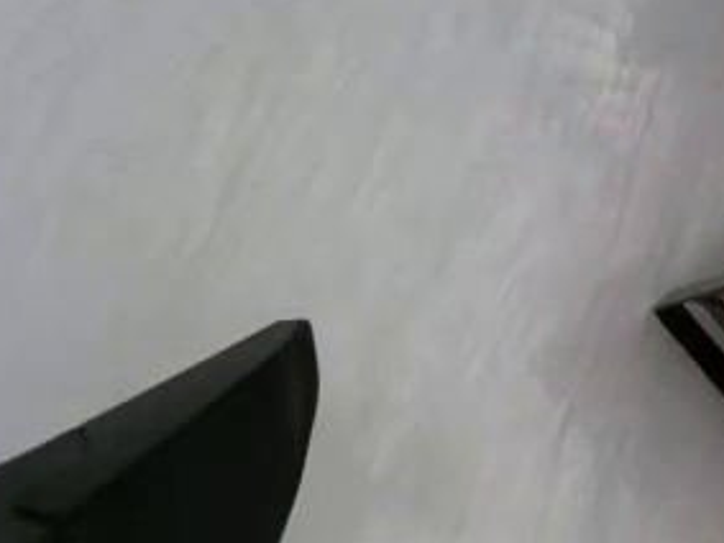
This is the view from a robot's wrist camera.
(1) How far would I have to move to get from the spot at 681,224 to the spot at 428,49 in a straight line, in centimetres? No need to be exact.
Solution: About 12 centimetres.
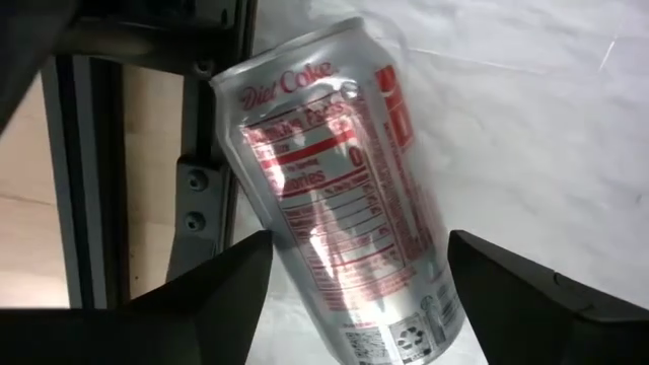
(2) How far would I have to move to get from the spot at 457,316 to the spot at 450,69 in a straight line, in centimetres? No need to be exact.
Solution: About 10 centimetres.
